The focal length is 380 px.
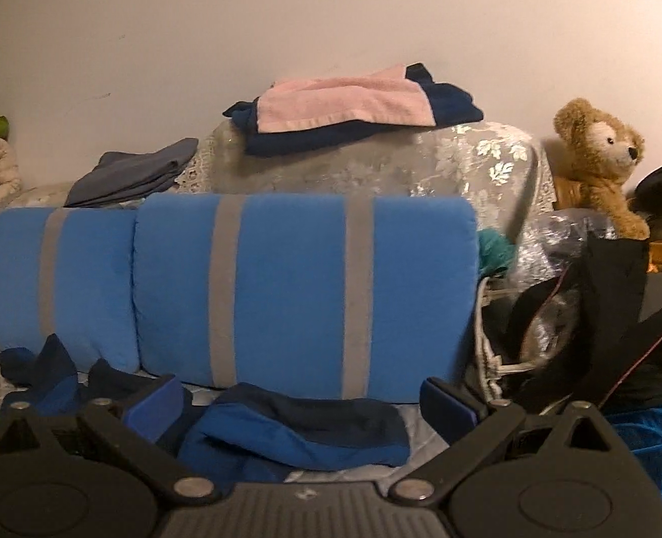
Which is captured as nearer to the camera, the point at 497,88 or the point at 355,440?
the point at 355,440

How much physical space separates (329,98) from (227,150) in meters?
0.212

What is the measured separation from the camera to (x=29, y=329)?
590mm

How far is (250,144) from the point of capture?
61.5 cm

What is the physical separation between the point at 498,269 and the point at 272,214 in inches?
15.44

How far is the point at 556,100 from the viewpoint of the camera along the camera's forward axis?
29.97 inches

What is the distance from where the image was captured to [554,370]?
47.7 centimetres

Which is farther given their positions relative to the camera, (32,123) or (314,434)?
(32,123)

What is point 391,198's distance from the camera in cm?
61.0

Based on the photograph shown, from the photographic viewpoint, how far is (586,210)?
59.7cm

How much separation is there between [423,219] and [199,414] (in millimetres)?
463

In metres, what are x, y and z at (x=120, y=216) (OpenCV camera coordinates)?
(-0.410, -0.108, 0.654)

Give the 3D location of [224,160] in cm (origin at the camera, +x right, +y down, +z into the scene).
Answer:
(-19.7, -20.7, 67.3)

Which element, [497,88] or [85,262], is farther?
[497,88]

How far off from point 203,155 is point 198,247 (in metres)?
0.207

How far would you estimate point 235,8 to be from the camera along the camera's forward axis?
0.715 metres

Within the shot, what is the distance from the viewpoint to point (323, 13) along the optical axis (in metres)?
0.720

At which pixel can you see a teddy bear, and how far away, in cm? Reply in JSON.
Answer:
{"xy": [604, 160], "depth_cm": 63.3}
